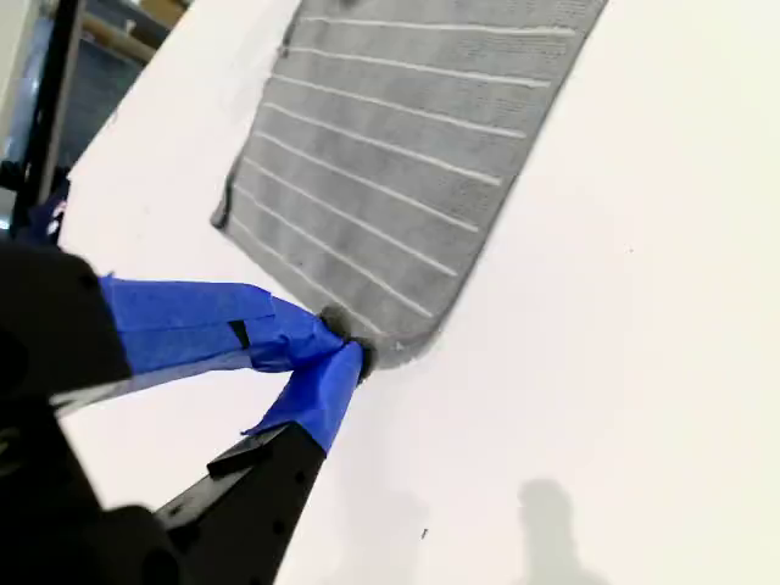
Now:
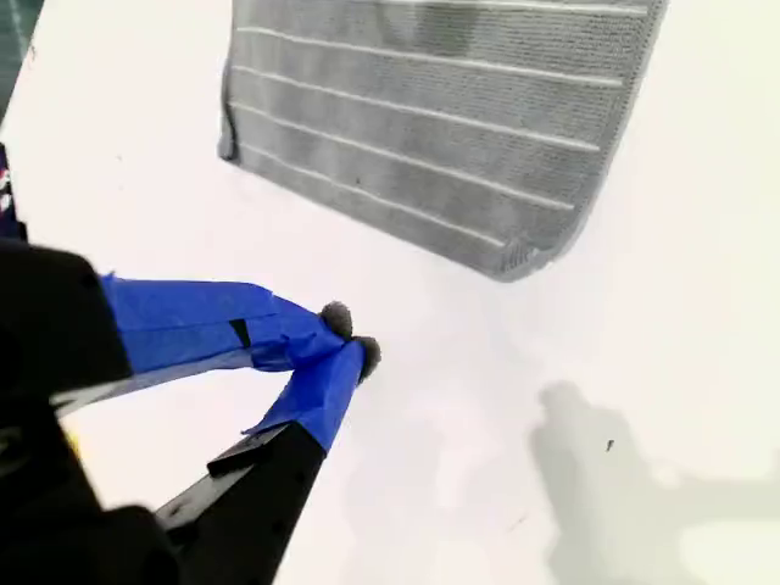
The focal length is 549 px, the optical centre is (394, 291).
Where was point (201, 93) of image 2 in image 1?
[217, 172]
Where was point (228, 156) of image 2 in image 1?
[217, 224]
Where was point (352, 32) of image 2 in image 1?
[325, 151]
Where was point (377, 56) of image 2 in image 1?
[336, 173]
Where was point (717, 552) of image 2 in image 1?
out of view
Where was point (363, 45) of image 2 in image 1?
[329, 163]
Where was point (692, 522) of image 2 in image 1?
out of view
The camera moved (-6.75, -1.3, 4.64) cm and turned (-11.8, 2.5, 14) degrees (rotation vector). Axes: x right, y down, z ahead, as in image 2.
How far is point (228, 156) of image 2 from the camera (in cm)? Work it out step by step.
Same point in image 1: (217, 224)
Lens distortion: small
With the camera's turn undone = (217, 224) rotated by (11.8, -2.5, -14) degrees = (157, 155)
Parallax in x = 157 − 228 = -71 px
Pixels from centre = 157 − 394 = -237 px
Depth = (focal length × move right − pixels from centre × move ahead) / parallax = (549 × (-6.75) − (-237) × 4.64) / (-71) = (-3705.75 − (-1099.68)) / (-71) = -2606.07 / (-71) = 36.7 cm
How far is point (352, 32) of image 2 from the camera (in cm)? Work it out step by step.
Same point in image 1: (325, 151)
Lens distortion: small
With the camera's turn undone = (325, 151) rotated by (11.8, -2.5, -14) degrees = (245, 48)
Parallax in x = 245 − 352 = -107 px
Pixels from centre = 245 − 394 = -149 px
Depth = (focal length × move right − pixels from centre × move ahead) / parallax = (549 × (-6.75) − (-149) × 4.64) / (-107) = (-3705.75 − (-691.36)) / (-107) = -3014.39 / (-107) = 28.2 cm
